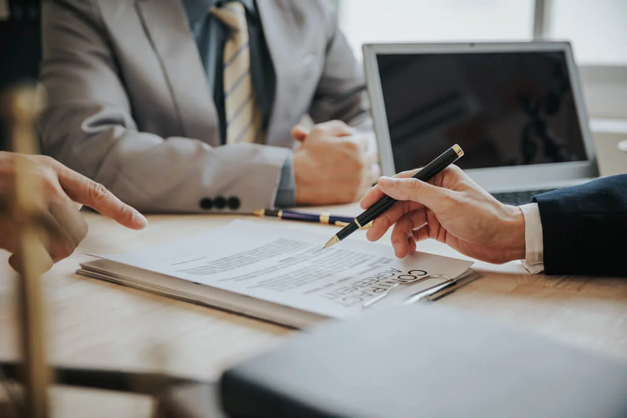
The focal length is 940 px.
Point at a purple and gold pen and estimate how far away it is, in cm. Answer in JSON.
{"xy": [306, 217], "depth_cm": 93.4}
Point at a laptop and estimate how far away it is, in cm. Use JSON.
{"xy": [483, 113], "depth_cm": 106.3}
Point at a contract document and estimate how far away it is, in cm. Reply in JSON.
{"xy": [278, 274], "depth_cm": 72.6}
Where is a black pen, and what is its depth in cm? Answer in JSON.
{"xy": [390, 201], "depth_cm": 79.0}
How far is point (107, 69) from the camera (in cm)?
111.0
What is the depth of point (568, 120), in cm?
110.9
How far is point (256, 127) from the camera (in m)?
1.282
